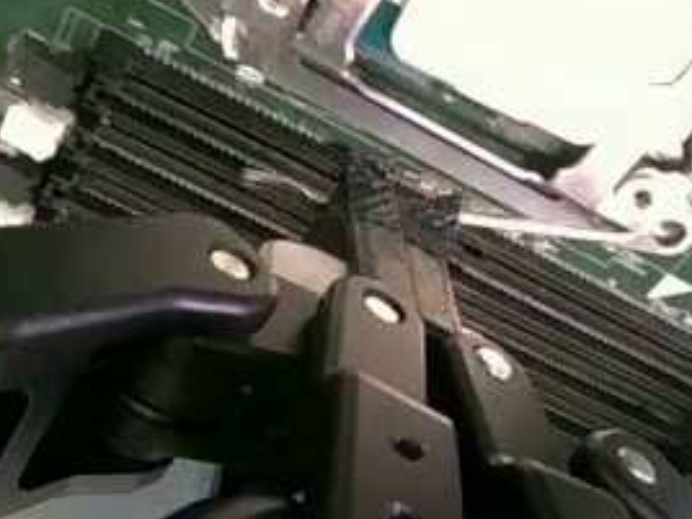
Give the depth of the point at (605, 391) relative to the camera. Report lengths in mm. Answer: Approx. 206 millimeters.
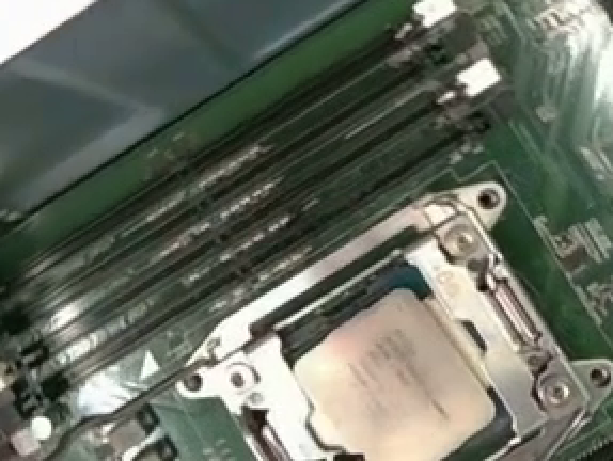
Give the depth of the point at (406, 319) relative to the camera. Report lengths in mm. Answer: Approx. 224 millimeters.
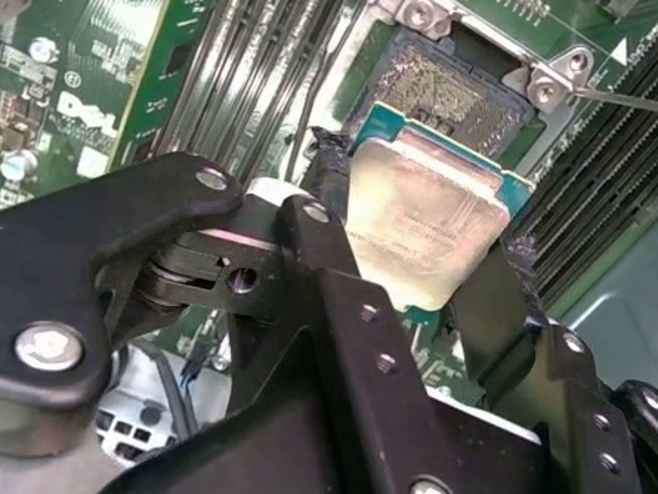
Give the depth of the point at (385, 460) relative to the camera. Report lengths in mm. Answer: Approx. 63 millimeters.
